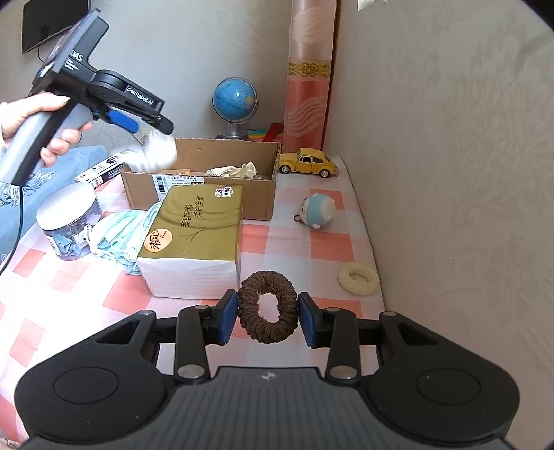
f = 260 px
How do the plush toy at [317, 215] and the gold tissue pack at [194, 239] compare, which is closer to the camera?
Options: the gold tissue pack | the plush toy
the gold tissue pack
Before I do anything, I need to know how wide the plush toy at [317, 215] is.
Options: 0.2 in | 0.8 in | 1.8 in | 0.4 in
1.8 in
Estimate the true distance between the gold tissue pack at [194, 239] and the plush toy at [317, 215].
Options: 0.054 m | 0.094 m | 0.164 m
0.164 m
